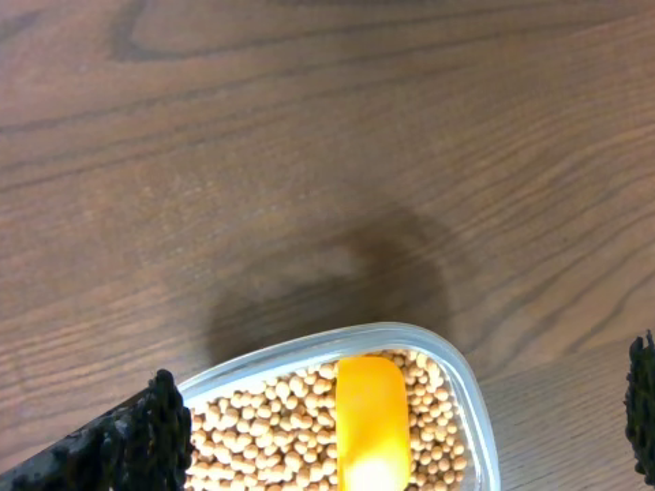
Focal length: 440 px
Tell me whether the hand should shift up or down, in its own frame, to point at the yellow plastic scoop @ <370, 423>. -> Go down.
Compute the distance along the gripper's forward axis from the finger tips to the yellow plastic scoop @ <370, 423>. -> 66 mm ahead.
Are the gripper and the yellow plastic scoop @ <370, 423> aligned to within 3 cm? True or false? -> false
